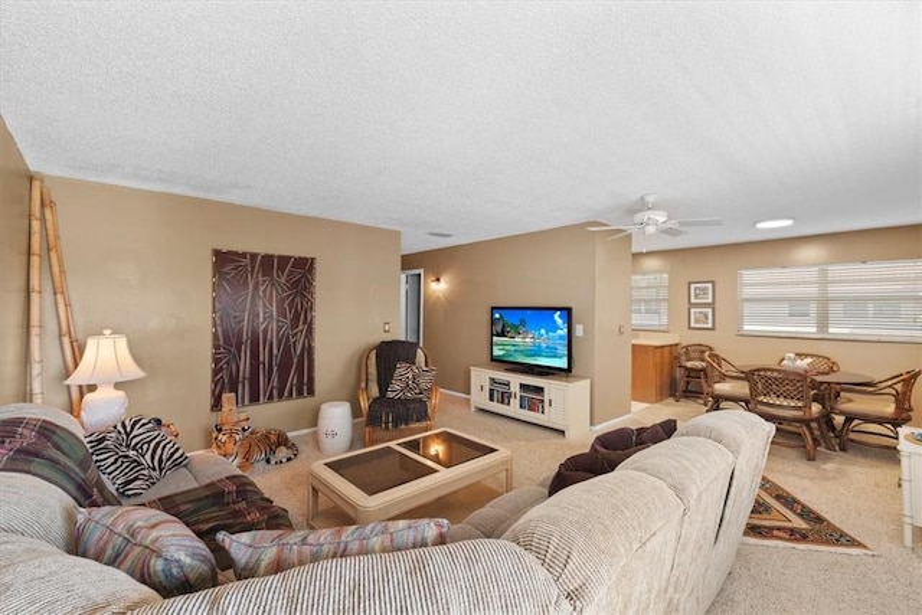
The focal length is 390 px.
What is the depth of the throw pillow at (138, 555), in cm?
90.0
